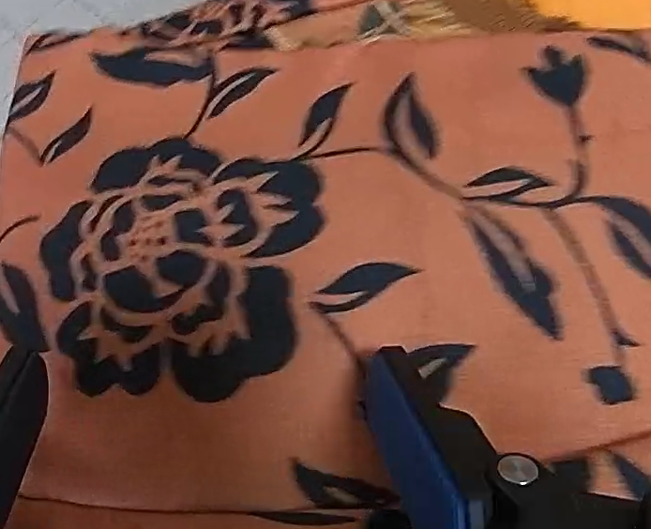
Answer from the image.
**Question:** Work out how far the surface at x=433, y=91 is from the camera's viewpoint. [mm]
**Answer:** 164 millimeters

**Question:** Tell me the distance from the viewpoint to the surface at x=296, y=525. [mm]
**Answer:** 109 millimeters

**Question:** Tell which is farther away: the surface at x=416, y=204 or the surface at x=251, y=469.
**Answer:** The surface at x=416, y=204

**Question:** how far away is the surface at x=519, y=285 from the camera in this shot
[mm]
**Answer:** 134 millimeters

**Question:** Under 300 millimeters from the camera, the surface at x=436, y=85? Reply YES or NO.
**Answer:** YES

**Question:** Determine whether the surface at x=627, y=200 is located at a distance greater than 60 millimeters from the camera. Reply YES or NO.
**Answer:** YES

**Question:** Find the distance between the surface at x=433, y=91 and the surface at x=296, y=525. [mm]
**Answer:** 123 millimeters

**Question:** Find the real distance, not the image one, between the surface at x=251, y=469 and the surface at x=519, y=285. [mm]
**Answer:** 74 millimeters

